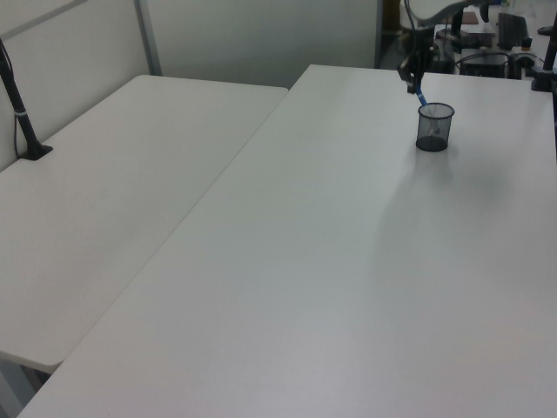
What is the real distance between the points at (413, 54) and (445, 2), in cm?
23.4
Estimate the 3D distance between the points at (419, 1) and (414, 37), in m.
0.177
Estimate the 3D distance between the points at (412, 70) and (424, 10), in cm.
25.5
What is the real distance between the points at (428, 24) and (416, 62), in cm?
19.2
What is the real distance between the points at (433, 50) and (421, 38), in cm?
10.8
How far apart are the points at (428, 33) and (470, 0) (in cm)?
22.3
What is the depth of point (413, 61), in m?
1.288
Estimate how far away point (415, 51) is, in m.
1.264
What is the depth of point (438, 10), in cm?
106.0
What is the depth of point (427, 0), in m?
1.058
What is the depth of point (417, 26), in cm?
121.7
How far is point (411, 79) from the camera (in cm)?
131.2
